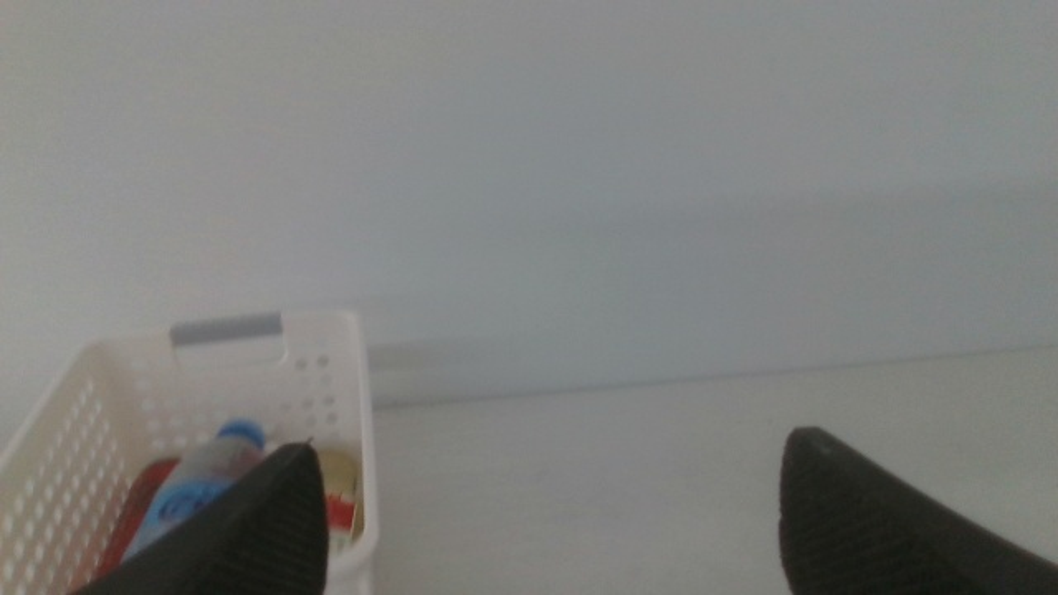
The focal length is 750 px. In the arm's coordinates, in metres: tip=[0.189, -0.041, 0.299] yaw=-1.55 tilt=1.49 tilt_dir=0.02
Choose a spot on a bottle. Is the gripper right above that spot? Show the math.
Bottle: at (210, 468)
Going straight down, the gripper lands: below the picture
Offset right in the picture: about -0.203 m
Offset up in the picture: about 0.289 m
Picture right, in the arm's axes = (cos(yaw), sin(yaw)) = (cos(-1.55), sin(-1.55)) = (0.021, -1.000)
Picture up, in the arm's axes = (-sin(yaw), cos(yaw)) = (1.000, 0.021)
Move = offset right * picture right + offset up * picture up = -0.203 * (0.021, -1.000) + 0.289 * (1.000, 0.021) = (0.285, 0.209) m
New position = tip + move = (0.189, -0.041) + (0.285, 0.209) = (0.474, 0.168) m
Length of the move = sqrt(0.285^2 + 0.209^2) = 0.353 m
Lined up (within 0.02 m)? 0.353 >= 0.02, so no
